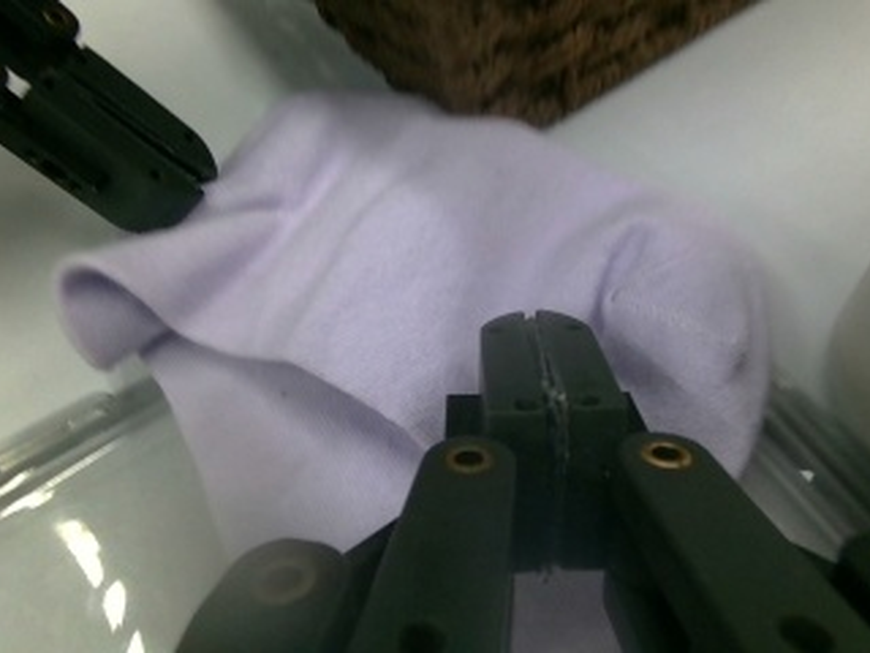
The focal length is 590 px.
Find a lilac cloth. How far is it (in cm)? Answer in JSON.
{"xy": [395, 221], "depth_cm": 12.5}
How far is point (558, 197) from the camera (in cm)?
12.5
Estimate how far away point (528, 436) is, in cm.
7.4
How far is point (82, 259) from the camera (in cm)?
10.9
